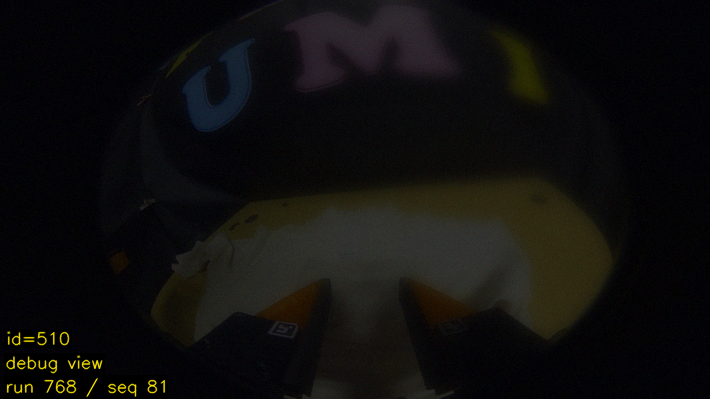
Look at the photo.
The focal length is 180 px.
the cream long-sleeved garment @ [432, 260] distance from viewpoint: 8.7 inches
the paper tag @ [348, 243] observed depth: 12.1 inches
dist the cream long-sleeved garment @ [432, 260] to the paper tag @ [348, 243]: 5.8 inches
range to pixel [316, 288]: 5.0 inches
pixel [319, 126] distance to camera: 14.6 inches
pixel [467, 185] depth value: 16.4 inches
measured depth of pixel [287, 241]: 13.3 inches
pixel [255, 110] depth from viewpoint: 13.1 inches
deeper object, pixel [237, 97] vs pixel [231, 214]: pixel [231, 214]
